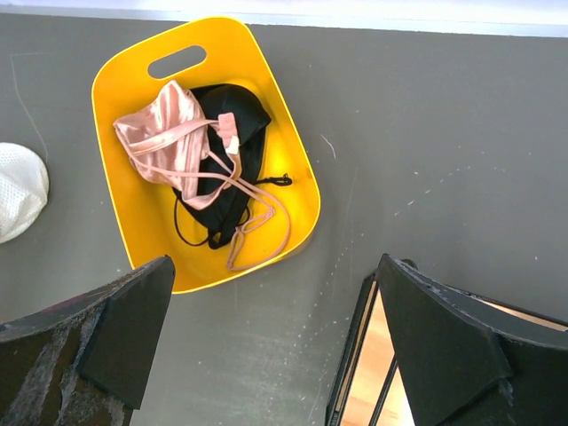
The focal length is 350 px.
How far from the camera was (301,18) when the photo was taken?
55.3cm

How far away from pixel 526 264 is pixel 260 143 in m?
0.365

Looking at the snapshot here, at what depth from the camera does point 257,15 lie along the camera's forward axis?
0.565 metres

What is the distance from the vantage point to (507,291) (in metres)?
0.408

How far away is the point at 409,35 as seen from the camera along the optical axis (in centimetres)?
51.4

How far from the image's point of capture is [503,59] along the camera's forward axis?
19.13 inches

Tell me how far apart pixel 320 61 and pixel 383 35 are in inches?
4.05

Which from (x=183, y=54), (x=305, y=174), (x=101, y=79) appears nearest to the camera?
(x=305, y=174)

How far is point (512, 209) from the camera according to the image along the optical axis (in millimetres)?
431

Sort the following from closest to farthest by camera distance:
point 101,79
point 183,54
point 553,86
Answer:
point 101,79
point 553,86
point 183,54

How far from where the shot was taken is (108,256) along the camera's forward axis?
484 millimetres

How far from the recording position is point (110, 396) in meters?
0.095

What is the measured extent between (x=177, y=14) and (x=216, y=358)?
554 mm

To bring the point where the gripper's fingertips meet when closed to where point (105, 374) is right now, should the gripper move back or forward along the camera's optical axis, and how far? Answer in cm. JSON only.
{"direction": "back", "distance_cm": 5.7}

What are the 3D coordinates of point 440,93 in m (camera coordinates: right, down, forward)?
(0.219, -0.171, 0.483)

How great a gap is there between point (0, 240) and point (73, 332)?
529 millimetres

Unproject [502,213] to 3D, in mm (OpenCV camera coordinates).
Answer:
(274, -3, 432)

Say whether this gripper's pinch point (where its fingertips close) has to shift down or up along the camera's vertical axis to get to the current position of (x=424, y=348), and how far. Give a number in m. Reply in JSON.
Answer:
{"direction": "down", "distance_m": 0.019}

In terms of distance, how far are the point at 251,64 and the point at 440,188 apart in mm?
294

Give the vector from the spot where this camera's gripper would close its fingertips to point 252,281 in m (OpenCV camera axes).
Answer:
(-0.037, 0.065, 0.300)

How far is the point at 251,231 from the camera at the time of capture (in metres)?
0.461

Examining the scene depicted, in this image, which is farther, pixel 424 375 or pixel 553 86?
pixel 553 86

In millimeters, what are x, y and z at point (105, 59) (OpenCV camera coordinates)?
(-300, -262, 576)

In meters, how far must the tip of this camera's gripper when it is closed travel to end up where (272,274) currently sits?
0.304

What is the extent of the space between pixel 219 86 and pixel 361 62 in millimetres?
212

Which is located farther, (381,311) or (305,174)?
(305,174)

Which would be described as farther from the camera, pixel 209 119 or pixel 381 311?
pixel 209 119
